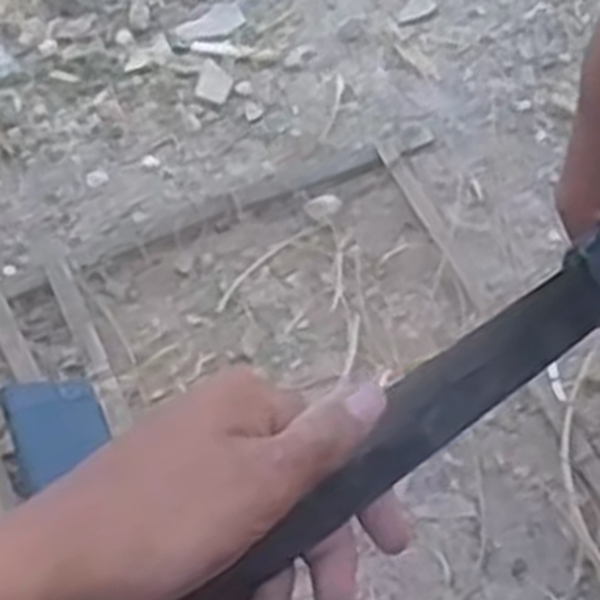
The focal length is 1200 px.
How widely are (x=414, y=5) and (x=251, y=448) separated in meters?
0.70

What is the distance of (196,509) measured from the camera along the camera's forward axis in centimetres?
36.6

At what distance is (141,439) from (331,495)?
10.1cm

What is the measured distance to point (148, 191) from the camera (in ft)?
3.00

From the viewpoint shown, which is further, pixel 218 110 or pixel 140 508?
pixel 218 110

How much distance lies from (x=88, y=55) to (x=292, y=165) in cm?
21.0

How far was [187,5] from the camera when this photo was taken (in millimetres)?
1015

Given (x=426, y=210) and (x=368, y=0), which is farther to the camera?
(x=368, y=0)

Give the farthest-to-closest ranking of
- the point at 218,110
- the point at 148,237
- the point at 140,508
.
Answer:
the point at 218,110 > the point at 148,237 > the point at 140,508

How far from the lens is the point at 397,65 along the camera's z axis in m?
0.96

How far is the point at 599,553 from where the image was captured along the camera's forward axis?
716 millimetres

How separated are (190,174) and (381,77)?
0.17 metres

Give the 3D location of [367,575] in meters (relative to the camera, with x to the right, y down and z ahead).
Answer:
(0.041, 0.166, 0.724)

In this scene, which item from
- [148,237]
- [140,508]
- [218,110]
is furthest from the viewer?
[218,110]

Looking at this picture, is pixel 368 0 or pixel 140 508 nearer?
pixel 140 508

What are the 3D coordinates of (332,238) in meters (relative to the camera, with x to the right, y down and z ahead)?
(0.024, -0.044, 0.869)

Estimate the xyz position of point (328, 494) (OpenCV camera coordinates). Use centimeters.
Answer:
(1.1, 7.2, 44.2)

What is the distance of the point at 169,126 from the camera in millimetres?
951

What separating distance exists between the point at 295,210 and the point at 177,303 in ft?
0.37

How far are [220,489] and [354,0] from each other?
71.7cm

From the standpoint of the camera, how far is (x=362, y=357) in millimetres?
810

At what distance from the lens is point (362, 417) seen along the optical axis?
0.42m

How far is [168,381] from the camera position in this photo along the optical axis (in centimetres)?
81.8
